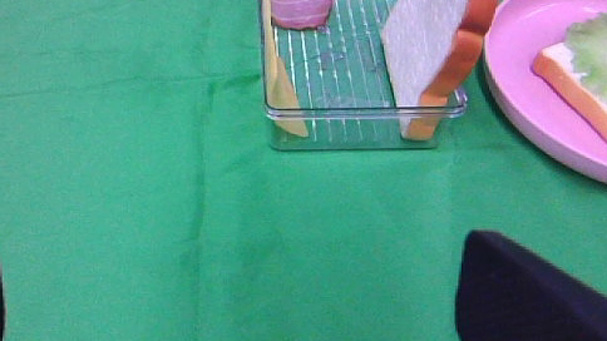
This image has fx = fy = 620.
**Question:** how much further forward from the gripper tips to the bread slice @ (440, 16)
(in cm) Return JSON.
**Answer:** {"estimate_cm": 29.0}

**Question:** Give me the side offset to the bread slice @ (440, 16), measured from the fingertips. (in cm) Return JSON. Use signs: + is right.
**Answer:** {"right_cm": 14.0}

